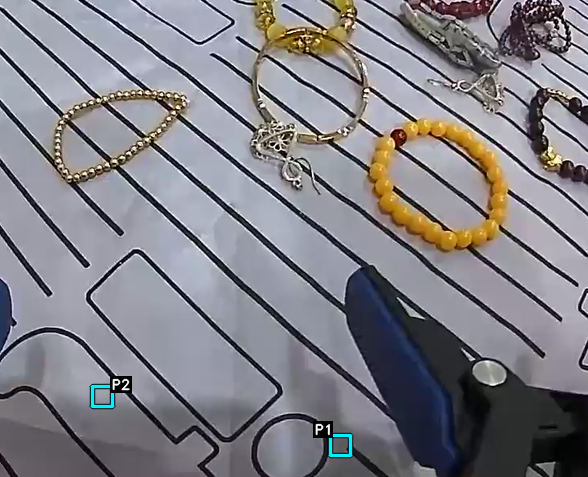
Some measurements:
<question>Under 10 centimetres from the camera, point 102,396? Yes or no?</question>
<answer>no</answer>
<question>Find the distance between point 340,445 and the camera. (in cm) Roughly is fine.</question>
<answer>It's about 16 centimetres away.</answer>
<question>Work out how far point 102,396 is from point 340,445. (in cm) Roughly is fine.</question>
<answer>My estimate is 8 centimetres.</answer>
